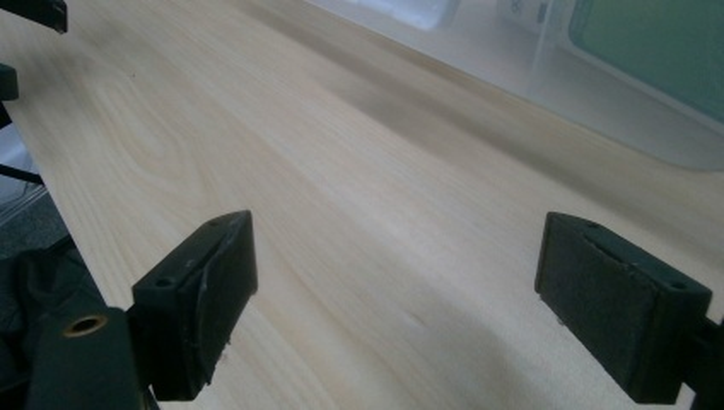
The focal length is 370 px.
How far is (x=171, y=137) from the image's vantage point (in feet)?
0.742

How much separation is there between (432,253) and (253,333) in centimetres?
8.2

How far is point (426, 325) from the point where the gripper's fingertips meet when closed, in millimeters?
53

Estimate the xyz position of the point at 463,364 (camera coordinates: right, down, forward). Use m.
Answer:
(0.037, 0.058, 0.134)

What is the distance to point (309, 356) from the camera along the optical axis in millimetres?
145

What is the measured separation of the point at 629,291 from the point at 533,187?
104 mm

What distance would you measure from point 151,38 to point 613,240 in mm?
336

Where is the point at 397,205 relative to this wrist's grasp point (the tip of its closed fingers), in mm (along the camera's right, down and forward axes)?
(8, -6, 61)

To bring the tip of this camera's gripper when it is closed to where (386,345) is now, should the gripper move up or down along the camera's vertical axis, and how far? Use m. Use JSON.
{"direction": "down", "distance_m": 0.048}

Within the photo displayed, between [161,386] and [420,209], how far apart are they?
125 millimetres

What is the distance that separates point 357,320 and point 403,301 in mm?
20

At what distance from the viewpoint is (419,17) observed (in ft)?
0.502

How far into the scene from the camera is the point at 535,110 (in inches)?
7.41

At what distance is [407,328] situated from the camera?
14.4 cm

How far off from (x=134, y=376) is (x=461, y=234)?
133 millimetres

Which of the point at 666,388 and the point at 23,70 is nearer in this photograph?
the point at 666,388

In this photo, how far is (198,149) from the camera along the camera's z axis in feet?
0.711

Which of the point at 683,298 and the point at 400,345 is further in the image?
the point at 400,345

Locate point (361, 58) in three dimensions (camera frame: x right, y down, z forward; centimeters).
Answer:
(0.0, -9.2, 23.3)

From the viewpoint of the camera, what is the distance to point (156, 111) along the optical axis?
9.53 inches

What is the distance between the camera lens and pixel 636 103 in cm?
17.9

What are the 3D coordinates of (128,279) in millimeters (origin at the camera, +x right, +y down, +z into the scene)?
(-113, 36, 179)

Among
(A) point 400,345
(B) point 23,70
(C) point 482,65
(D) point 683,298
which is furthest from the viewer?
(B) point 23,70

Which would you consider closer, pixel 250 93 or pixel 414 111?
pixel 414 111

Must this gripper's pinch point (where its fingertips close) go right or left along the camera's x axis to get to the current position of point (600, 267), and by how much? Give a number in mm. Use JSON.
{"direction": "right", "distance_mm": 40}

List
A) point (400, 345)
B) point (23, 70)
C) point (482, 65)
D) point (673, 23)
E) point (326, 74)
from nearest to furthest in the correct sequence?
1. point (400, 345)
2. point (673, 23)
3. point (482, 65)
4. point (326, 74)
5. point (23, 70)

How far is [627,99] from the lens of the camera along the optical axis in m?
0.181
